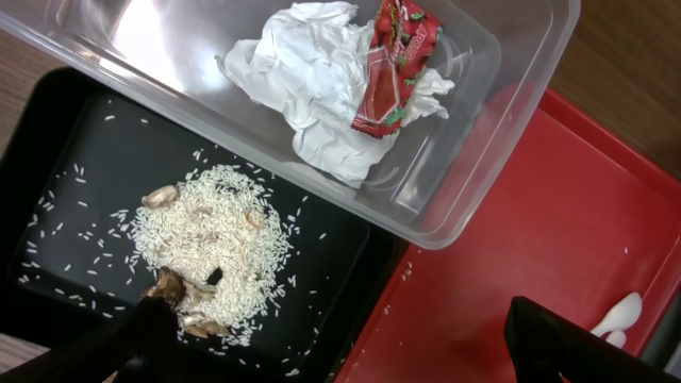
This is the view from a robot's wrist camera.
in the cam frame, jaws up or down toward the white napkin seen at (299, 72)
up

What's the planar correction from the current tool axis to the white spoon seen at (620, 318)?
right 29.9 cm, then down 21.0 cm

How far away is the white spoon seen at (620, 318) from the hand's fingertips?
41.6 cm

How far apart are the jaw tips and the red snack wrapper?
24.2 cm

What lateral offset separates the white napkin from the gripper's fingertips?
left 3.1 cm

